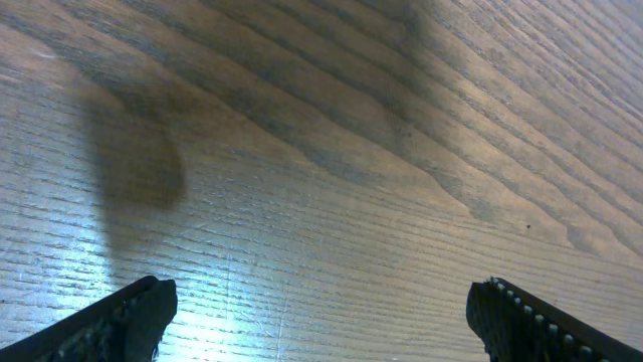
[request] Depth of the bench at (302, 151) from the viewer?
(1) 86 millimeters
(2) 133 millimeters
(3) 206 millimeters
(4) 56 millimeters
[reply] 2
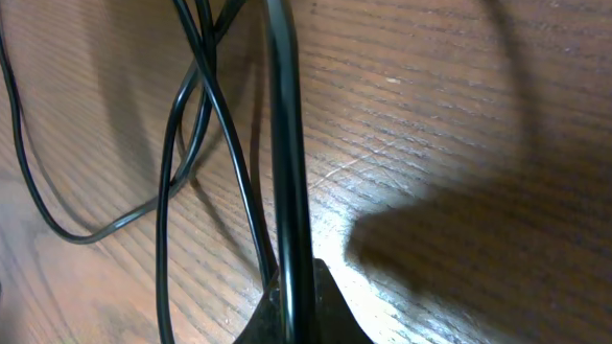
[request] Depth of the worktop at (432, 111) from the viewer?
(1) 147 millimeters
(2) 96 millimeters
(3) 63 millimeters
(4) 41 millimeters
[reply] 2
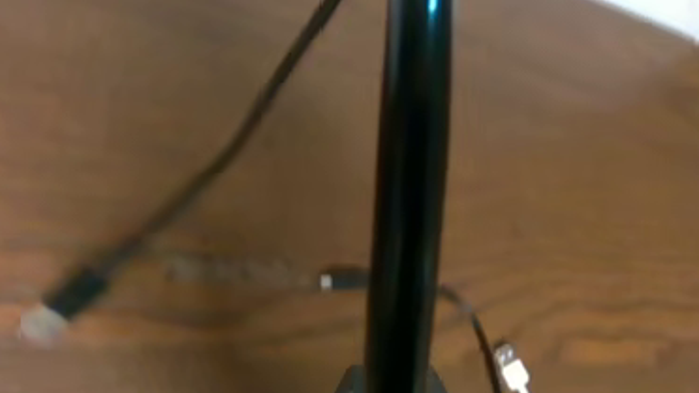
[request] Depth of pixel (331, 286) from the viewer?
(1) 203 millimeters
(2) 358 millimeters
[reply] 2
